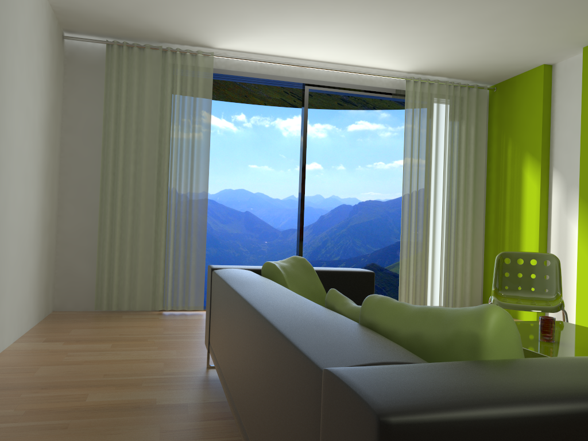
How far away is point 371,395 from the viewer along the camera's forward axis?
0.72 m

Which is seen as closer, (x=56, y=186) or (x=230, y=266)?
(x=230, y=266)

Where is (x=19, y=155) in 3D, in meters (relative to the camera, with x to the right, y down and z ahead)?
(-1.89, -0.44, 3.50)

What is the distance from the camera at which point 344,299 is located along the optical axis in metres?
1.66

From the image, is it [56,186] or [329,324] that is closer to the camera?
[329,324]

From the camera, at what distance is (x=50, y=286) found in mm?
4681

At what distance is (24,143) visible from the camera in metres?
3.63

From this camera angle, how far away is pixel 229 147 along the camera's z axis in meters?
11.5

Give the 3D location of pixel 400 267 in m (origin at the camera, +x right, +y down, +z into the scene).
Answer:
(1.18, 0.52, 5.63)

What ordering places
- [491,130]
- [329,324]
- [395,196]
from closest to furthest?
[329,324] < [491,130] < [395,196]

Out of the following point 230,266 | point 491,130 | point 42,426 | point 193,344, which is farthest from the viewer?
point 491,130

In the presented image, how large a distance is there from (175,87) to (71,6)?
1.14 metres

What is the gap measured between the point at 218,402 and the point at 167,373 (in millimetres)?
576

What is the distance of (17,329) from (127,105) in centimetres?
232

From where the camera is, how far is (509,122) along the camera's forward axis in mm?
5652

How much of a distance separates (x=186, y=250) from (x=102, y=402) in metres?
2.68

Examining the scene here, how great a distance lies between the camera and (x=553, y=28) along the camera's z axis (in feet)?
14.1

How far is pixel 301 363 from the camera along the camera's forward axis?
1041 mm

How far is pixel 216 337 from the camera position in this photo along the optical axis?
2.53m

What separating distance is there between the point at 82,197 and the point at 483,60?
4184 mm

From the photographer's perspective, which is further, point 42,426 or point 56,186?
point 56,186

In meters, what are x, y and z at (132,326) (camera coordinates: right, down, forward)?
(-1.35, 0.89, 4.26)

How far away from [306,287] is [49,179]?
2827 millimetres
